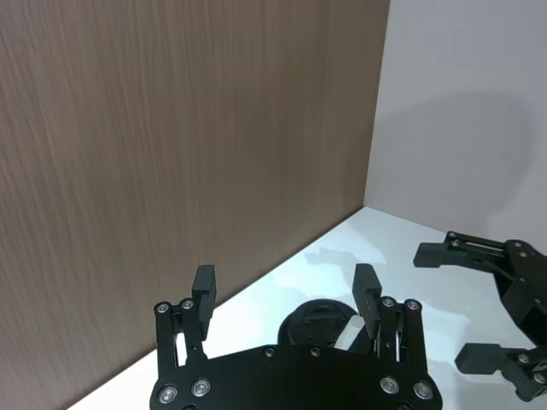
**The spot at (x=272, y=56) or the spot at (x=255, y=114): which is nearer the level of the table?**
The spot at (x=255, y=114).

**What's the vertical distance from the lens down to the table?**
32.5 centimetres.

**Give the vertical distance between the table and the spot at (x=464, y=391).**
0.0 centimetres.

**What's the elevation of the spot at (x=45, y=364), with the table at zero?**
5.2 centimetres.

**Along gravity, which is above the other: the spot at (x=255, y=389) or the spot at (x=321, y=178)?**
The spot at (x=255, y=389).

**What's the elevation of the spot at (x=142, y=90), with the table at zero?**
27.8 centimetres.

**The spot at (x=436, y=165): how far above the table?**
12.9 centimetres.

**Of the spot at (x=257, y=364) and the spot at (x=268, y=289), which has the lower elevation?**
The spot at (x=268, y=289).

